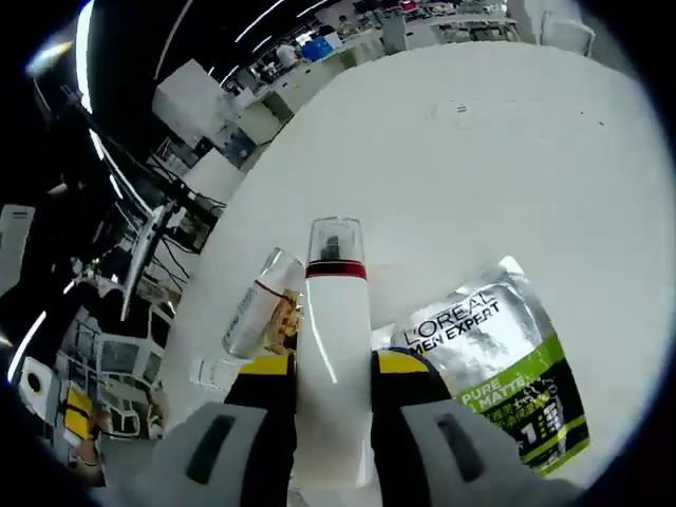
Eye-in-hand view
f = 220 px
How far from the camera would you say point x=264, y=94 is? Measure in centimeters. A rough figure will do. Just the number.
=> 221
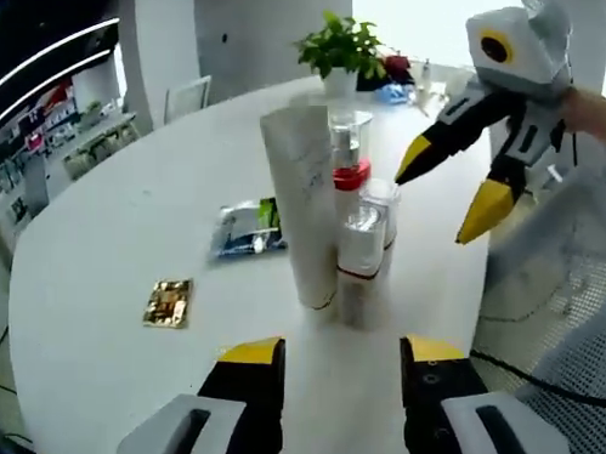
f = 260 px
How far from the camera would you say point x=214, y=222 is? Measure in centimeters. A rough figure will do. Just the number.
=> 36
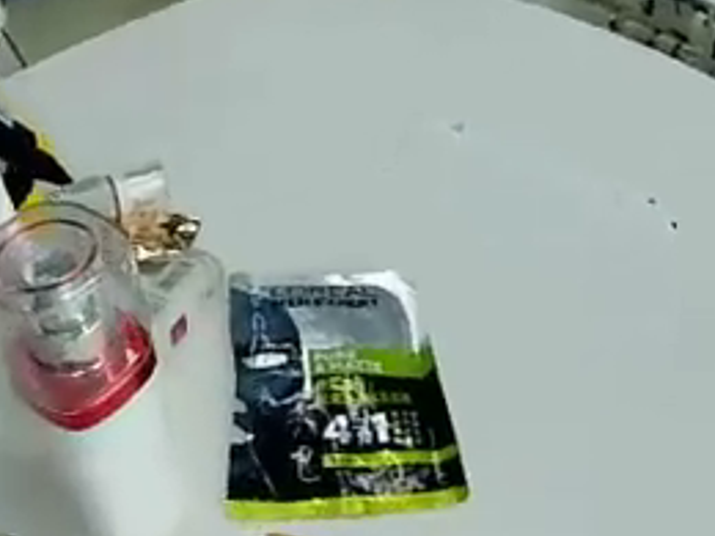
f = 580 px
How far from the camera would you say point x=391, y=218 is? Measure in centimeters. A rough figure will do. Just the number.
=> 42
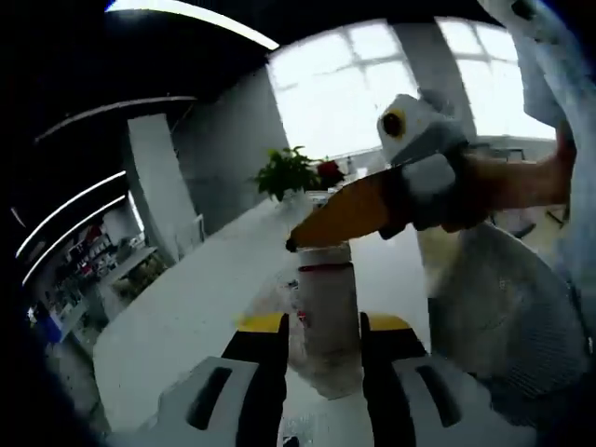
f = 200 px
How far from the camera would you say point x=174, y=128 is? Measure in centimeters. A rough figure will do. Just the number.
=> 248
